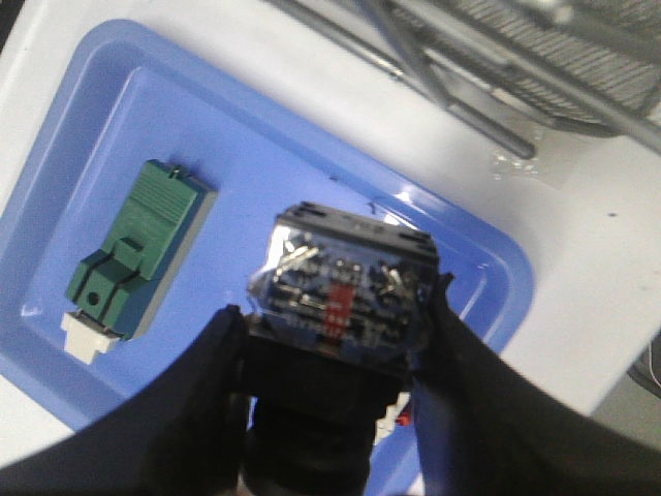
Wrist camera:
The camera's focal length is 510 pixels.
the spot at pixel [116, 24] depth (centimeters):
33.1
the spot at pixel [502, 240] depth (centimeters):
28.2
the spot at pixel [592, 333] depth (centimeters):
30.1
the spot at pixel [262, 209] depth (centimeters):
34.5
